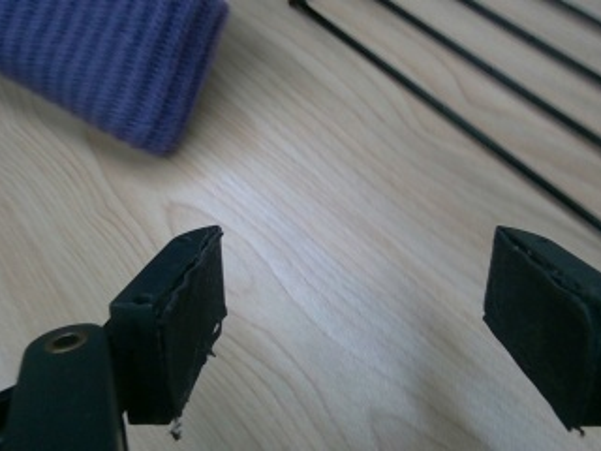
From the viewpoint of this shot, is the point at [485, 222] under 9 centimeters away? Return a boolean.
False
I want to know how far the point at [261, 192] is from the camera. Roughly is fine. Tell me briefly.
Approximately 15 centimeters.
which is deeper the point at [258, 70] or the point at [207, 19]
Tell me briefly.
The more distant is the point at [258, 70].
